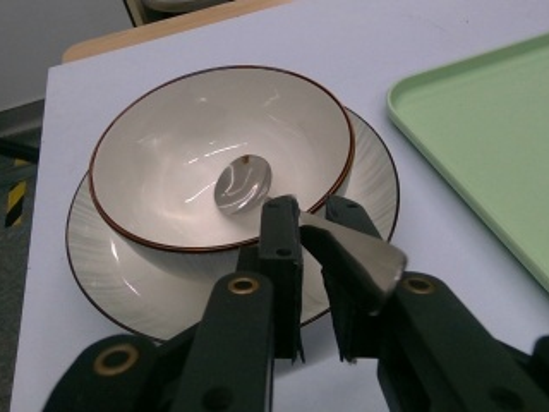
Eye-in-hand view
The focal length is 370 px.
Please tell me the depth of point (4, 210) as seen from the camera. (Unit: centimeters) ~113.5 centimeters
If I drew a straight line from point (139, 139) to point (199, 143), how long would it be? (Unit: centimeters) ~3.3 centimeters
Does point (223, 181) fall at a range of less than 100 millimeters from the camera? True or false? false
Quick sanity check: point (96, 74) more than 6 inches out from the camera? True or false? true
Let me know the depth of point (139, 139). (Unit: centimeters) ~18.7 centimeters
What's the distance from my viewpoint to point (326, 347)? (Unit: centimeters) ~17.4 centimeters
